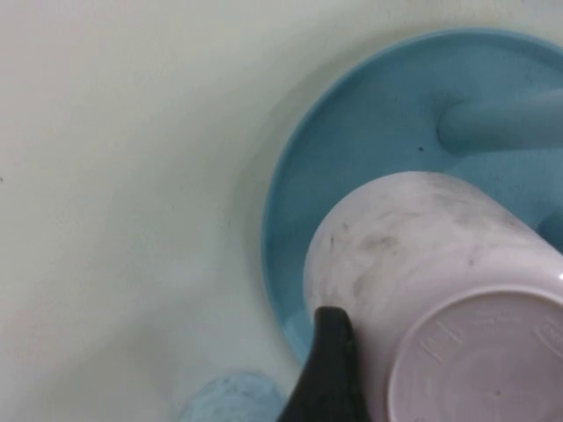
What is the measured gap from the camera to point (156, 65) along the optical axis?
0.854 ft

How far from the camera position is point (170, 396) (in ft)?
0.889

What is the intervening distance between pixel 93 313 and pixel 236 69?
0.140 m

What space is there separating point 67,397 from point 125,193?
10.6 cm

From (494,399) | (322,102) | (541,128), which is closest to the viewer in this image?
(494,399)

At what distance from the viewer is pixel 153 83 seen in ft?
0.855

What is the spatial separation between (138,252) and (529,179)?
7.85 inches

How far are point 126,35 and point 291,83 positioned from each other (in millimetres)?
83

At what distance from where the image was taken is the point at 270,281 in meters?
0.263

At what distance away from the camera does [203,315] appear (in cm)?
26.9

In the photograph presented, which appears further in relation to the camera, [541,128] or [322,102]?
[322,102]

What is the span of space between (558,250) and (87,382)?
0.790 ft

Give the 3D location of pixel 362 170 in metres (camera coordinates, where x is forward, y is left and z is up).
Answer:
(0.267, -0.043, 0.024)

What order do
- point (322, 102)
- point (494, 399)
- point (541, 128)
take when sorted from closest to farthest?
point (494, 399)
point (541, 128)
point (322, 102)

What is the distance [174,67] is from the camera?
26.1cm

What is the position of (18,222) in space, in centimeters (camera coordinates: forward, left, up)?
(26.0, 12.6, -0.2)

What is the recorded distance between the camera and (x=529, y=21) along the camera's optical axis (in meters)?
0.268

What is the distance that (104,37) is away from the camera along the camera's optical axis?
25.8cm

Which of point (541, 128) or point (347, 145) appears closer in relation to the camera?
point (541, 128)

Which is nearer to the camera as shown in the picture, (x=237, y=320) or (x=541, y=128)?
(x=541, y=128)

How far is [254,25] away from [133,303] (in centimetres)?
15.1

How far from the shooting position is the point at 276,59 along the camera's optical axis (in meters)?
0.263

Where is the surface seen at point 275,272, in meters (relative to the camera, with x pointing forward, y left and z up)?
(0.265, 0.001, -0.027)
